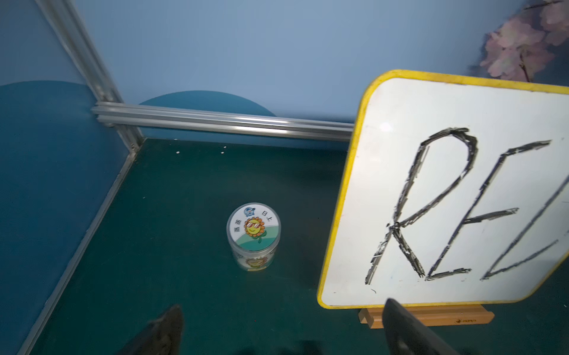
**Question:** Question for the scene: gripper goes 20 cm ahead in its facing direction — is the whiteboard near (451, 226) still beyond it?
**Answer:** no

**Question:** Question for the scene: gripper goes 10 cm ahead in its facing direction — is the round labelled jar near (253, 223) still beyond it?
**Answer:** yes

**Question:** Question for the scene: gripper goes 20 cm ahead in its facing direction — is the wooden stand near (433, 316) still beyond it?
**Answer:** no

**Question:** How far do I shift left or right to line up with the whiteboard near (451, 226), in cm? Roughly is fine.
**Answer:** right: 20 cm

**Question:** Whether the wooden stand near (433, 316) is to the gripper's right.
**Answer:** yes

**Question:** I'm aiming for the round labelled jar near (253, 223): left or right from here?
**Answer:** left

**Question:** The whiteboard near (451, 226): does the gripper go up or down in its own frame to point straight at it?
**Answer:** down

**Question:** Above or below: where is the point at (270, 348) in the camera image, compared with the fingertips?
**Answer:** below

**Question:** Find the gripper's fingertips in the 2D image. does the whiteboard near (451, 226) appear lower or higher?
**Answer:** higher

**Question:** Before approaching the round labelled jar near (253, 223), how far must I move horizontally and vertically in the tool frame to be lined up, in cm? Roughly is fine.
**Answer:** left: 4 cm / down: 9 cm

